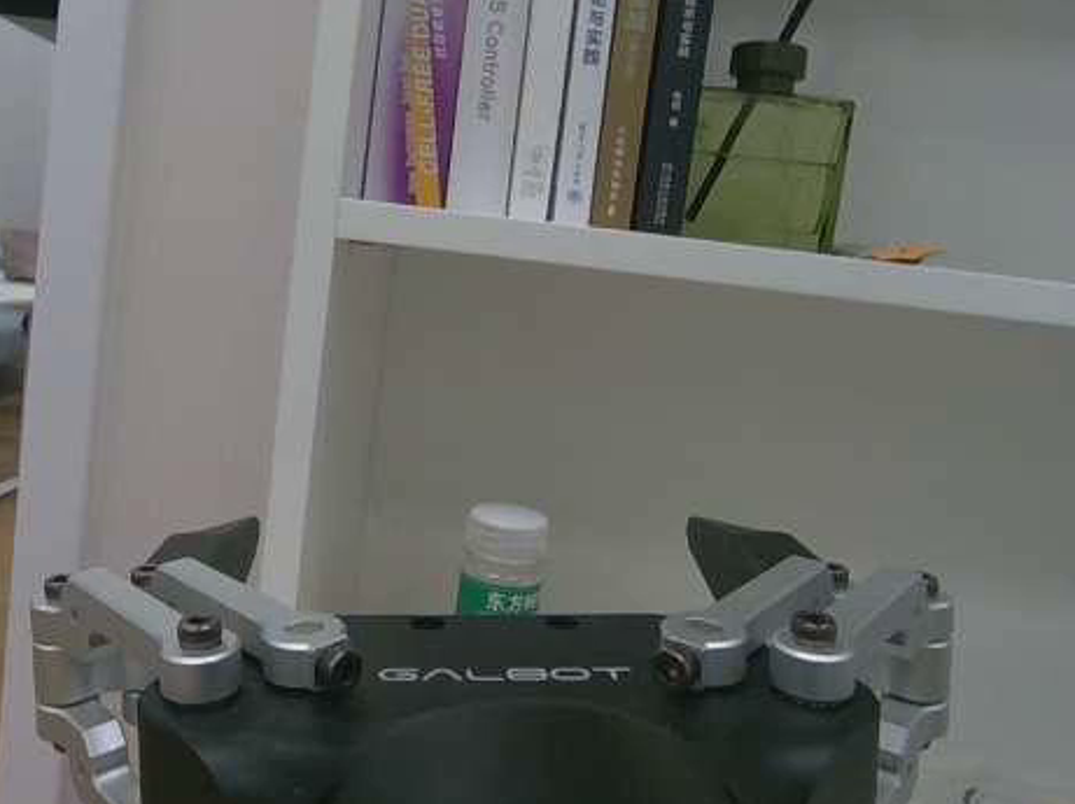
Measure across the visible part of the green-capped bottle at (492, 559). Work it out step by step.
Actual span ≈ 3.7 cm
Edge pixels: (464, 556), (541, 565)
Span in pixels = √((541 − 464)² + (565 − 556)²) = 78 px
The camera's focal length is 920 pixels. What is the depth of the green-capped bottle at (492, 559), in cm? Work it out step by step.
Depth = focal length × actual span / span in pixels = 920 × 3.7 / 78 = 43.6 cm
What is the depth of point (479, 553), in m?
0.44
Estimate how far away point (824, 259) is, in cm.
39.3
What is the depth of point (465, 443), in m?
0.66
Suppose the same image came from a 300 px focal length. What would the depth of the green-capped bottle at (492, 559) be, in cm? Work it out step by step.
Depth = focal length × actual span / span in pixels = 300 × 3.7 / 78 = 14.2 cm
